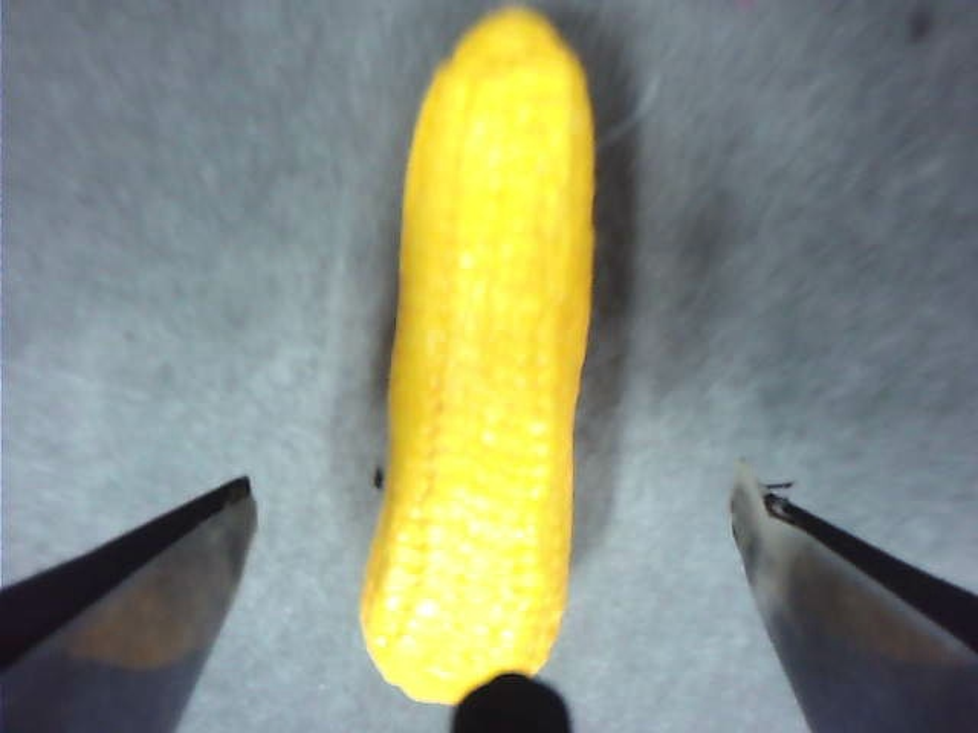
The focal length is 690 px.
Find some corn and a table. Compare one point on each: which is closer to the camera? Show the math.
Corn: pixel (482, 382), depth ≈ 12.8 cm
Table: pixel (153, 306), depth ≈ 16.8 cm
Comparison: 12.8 < 16.8
Answer: corn
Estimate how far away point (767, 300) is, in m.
0.15
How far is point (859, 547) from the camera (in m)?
0.10
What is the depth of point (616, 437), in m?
0.16
